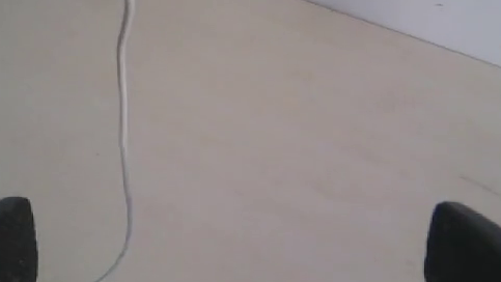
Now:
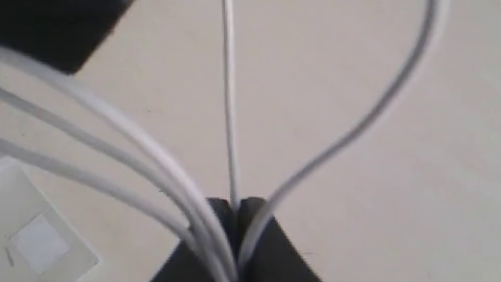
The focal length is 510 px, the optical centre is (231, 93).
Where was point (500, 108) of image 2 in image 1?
[348, 131]
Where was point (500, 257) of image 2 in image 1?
[384, 280]
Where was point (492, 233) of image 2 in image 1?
[370, 258]
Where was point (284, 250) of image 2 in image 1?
on the gripper
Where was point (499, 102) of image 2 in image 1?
[346, 125]
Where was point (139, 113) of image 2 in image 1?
out of view
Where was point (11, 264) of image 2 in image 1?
out of view
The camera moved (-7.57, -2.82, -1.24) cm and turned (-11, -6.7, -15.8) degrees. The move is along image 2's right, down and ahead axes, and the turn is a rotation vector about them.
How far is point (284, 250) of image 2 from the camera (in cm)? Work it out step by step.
Same point in image 1: it moves with the camera, so can't triangulate
Depth ≈ 9.2 cm
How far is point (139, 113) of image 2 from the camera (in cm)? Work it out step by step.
Same point in image 1: out of view, so can't triangulate
Depth ≈ 38.3 cm
